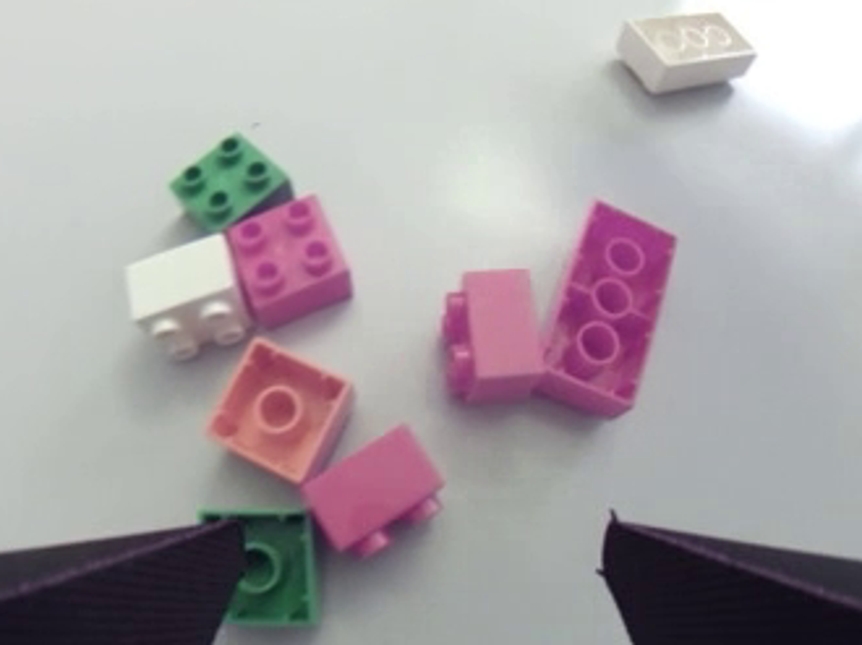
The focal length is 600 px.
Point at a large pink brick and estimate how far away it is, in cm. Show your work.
Pixel: (604, 309)
Opposite edges: (562, 298), (653, 323)
Apparent span = √((653 − 562)² + (323 − 298)²) = 94 px
True span ≈ 3.0 cm
Distance from the camera = focal length × true span ÷ apparent span = 600 × 3.0 ÷ 94 = 19.1 cm
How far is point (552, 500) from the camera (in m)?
0.18
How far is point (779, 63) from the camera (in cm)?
24.3
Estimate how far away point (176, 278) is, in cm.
16.0
